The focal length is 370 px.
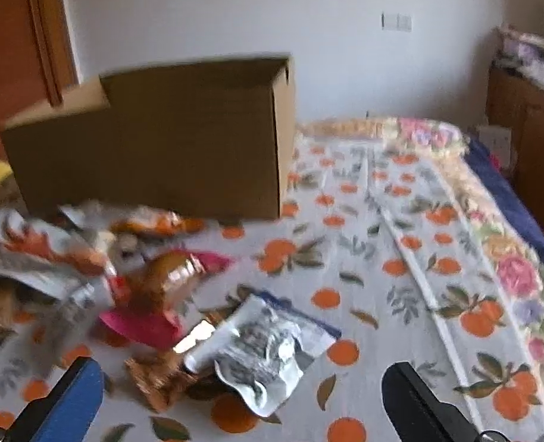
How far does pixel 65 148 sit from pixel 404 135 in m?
1.17

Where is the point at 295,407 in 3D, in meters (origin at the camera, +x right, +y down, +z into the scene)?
(0.014, 0.101, 0.182)

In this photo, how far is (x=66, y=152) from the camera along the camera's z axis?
0.32 meters

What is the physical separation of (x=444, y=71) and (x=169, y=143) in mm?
2083

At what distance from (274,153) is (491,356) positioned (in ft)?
0.75

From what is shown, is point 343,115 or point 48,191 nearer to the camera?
point 48,191

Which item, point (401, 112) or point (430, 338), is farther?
point (401, 112)

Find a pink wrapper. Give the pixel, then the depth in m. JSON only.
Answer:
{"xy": [140, 323], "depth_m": 0.219}

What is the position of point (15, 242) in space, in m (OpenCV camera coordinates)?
(-0.220, 0.013, 0.260)

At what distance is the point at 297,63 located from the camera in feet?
6.48

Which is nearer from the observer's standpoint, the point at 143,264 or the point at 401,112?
the point at 143,264

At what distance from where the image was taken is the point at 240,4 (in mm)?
1811

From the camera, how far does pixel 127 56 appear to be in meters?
2.01

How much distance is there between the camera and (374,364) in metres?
0.20

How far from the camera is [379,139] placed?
1233 mm

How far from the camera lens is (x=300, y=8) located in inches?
70.71

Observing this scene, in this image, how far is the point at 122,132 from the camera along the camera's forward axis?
30.5 centimetres
